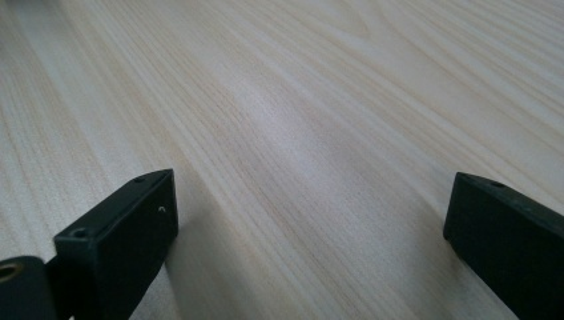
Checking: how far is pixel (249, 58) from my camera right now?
Roughly 0.136 m.
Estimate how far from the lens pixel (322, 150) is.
0.113 m or so.
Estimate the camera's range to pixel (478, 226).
It's about 0.072 m away.
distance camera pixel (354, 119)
Somewhere near 0.119 m.
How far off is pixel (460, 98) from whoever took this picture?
Estimated at 0.124 m.
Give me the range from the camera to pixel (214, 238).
That's 0.097 m.
